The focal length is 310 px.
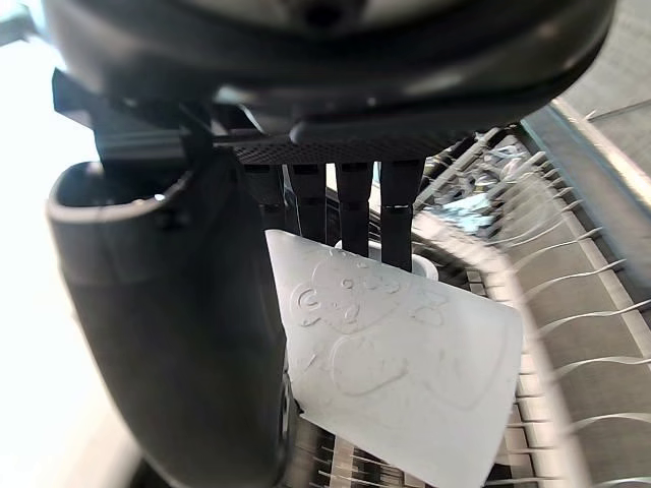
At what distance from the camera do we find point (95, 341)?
0.160ft

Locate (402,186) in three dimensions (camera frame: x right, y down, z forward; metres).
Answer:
(0.030, -0.025, 0.124)

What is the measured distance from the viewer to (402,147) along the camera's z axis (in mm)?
81

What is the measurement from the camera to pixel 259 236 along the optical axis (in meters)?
0.060

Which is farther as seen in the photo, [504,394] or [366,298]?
[366,298]

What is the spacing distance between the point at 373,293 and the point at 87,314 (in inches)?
3.04

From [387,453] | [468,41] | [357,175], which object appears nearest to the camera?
[468,41]

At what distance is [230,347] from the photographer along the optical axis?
0.181ft

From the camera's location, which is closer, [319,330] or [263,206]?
[319,330]

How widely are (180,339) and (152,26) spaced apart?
1.74 inches

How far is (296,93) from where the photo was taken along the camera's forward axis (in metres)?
0.048

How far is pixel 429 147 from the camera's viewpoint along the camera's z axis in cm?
8.0

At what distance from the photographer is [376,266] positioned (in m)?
0.114

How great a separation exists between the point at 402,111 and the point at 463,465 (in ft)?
0.267

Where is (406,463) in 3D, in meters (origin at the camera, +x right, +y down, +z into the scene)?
(0.019, 0.053, 0.075)

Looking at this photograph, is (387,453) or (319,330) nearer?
(387,453)

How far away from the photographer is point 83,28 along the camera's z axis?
0.040 meters

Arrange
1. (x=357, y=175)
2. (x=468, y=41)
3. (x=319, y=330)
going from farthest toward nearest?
(x=357, y=175), (x=319, y=330), (x=468, y=41)

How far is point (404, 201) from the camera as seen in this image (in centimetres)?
13.3

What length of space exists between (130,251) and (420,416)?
0.075 metres

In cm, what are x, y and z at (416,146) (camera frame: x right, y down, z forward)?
(2.3, -2.7, 8.0)

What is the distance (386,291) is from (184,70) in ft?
0.271
